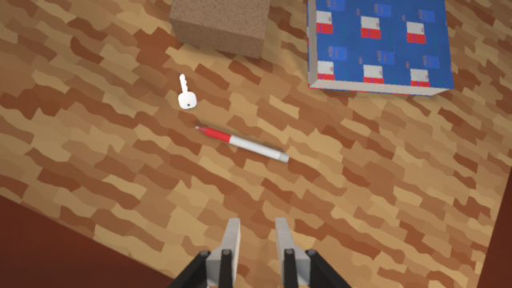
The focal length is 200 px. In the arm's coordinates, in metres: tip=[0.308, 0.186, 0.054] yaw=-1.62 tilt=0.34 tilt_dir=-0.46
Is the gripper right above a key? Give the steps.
Key: pixel (186, 96)
Where the gripper would land: (247, 206)
Error right in the image: about -0.083 m
Error up in the image: about 0.153 m
Image right, in the arm's axes = (cos(yaw), sin(yaw)) = (cos(-1.62), sin(-1.62)) = (-0.049, -0.999)
Image up, in the arm's axes = (-sin(yaw), cos(yaw)) = (0.999, -0.049)
Move = error right * image right + error up * image up = -0.083 * (-0.049, -0.999) + 0.153 * (0.999, -0.049) = (0.157, 0.075) m
Target = tip + move = (0.308, 0.186) + (0.157, 0.075) = (0.465, 0.261) m
Length of the move = sqrt(0.157^2 + 0.075^2) = 0.174 m
Lined up (within 0.02 m)? 0.174 >= 0.02, so no
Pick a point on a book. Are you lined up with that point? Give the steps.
Book: pixel (378, 46)
Where the gripper would land: (247, 206)
Error right in the image: about 0.194 m
Error up in the image: about 0.228 m
Image right, in the arm's axes = (cos(yaw), sin(yaw)) = (cos(-1.62), sin(-1.62)) = (-0.049, -0.999)
Image up, in the arm's axes = (-sin(yaw), cos(yaw)) = (0.999, -0.049)
Move = error right * image right + error up * image up = 0.194 * (-0.049, -0.999) + 0.228 * (0.999, -0.049) = (0.218, -0.205) m
Target = tip + move = (0.308, 0.186) + (0.218, -0.205) = (0.526, -0.019) m
Length of the move = sqrt(0.218^2 + (-0.205)^2) = 0.299 m
Lined up (within 0.02 m)? 0.299 >= 0.02, so no
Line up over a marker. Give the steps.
Marker: pixel (244, 143)
Where the gripper would land: (247, 206)
Error right in the image: about -0.004 m
Error up in the image: about 0.086 m
Image right, in the arm's axes = (cos(yaw), sin(yaw)) = (cos(-1.62), sin(-1.62)) = (-0.049, -0.999)
Image up, in the arm's axes = (-sin(yaw), cos(yaw)) = (0.999, -0.049)
Move = error right * image right + error up * image up = -0.004 * (-0.049, -0.999) + 0.086 * (0.999, -0.049) = (0.086, 0.000) m
Target = tip + move = (0.308, 0.186) + (0.086, 0.000) = (0.394, 0.186) m
Length of the move = sqrt(0.086^2 + 0.000^2) = 0.086 m
Lined up already (within 0.02 m)? 0.086 >= 0.02, so no
